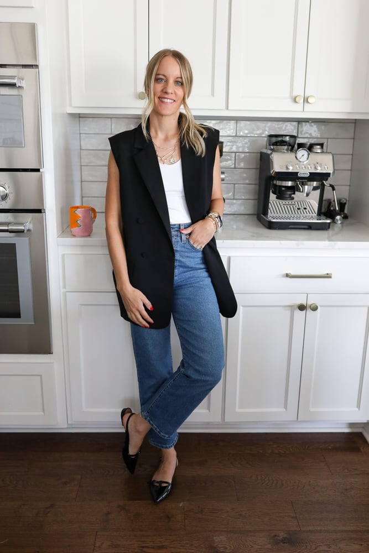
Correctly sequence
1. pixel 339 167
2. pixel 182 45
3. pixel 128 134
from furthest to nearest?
pixel 339 167
pixel 182 45
pixel 128 134

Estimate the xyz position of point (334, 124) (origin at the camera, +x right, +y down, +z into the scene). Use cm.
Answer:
(77, -78, 253)

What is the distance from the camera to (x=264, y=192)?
2.35m

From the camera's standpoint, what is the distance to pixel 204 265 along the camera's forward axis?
1.82m

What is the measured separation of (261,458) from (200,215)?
3.61 feet

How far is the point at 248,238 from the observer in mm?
2061

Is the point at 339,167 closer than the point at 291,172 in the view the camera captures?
No

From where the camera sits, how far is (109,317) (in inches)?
82.3

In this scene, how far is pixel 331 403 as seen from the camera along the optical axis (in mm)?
2229

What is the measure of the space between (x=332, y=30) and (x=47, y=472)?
221 centimetres

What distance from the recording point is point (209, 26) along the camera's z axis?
2.09 meters

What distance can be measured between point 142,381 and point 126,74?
1287mm

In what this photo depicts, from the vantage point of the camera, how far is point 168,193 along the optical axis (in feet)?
5.78

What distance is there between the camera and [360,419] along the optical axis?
2256mm

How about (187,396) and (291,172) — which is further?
(291,172)

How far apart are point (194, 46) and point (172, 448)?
167 centimetres

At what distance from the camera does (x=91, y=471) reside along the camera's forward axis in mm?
2021

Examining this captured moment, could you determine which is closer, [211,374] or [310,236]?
[211,374]

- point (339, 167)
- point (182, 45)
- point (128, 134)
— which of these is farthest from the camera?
point (339, 167)

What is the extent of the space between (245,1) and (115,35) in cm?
56

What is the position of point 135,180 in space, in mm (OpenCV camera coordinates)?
(-171, -336, 1720)

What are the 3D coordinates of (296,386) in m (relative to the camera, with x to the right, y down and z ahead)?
(0.50, 0.49, 2.19)

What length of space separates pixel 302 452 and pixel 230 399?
0.40 metres
